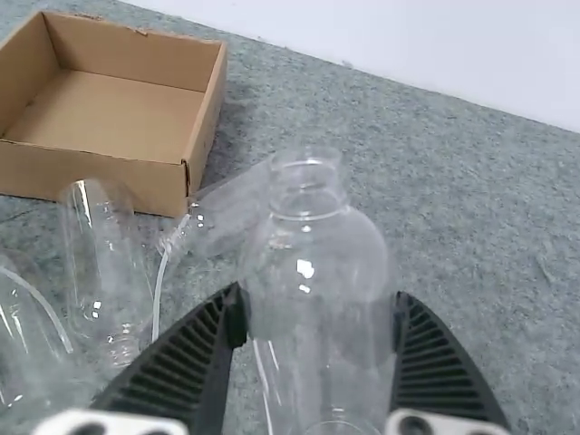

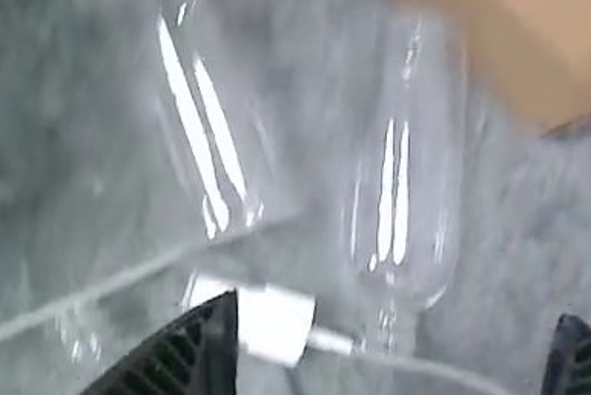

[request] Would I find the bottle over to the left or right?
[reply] Right
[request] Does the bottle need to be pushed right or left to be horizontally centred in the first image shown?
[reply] Right
